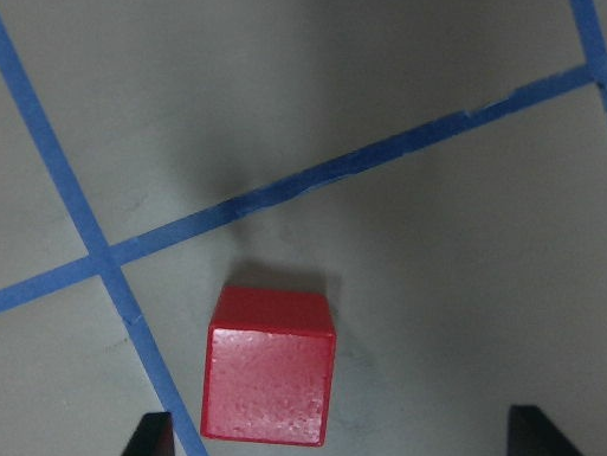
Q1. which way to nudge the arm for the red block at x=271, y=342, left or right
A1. left

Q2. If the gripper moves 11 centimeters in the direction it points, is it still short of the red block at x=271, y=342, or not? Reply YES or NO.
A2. NO

